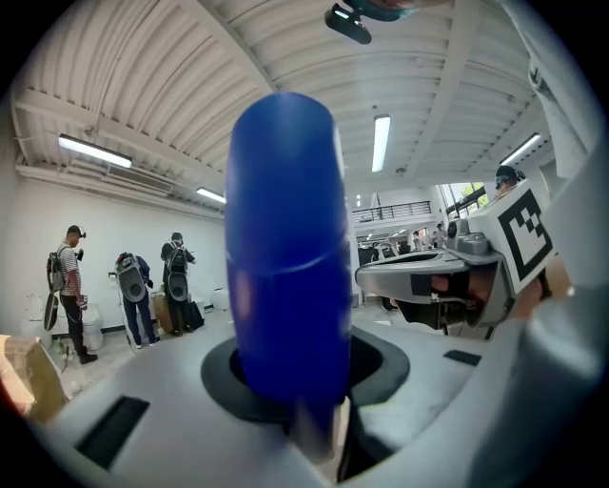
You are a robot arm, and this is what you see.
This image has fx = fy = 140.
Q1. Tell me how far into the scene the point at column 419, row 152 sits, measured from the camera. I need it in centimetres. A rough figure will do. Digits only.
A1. 205

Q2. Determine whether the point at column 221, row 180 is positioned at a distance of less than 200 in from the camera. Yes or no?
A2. yes

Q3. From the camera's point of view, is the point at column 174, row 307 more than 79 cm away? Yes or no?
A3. yes

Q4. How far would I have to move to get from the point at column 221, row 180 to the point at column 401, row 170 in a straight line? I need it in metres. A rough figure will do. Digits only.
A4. 3.40

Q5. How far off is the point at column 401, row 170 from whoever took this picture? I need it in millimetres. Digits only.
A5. 2149

